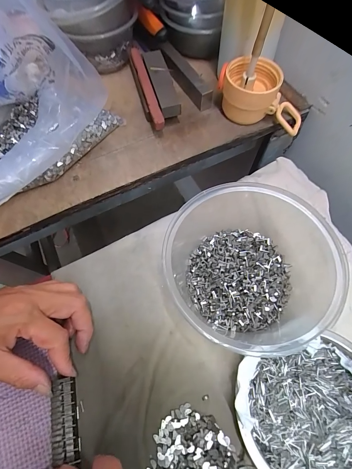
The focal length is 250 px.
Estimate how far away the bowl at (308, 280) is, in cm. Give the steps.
Edge pixels: (162, 269), (348, 269)
Actual size: about 16.4 cm
Size in pixels = 348 - 162 = 186 px
Depth = focal length * actual size / size in pixels = 250 * 16.4 / 186 = 22.0 cm
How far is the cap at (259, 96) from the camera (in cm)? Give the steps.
Edge pixels: (223, 111), (298, 112)
Actual size: about 9.0 cm
Size in pixels = sqrt((298 - 223)^2 + (112 - 111)^2) = 75 px
Depth = focal length * actual size / size in pixels = 250 * 9.0 / 75 = 30.0 cm
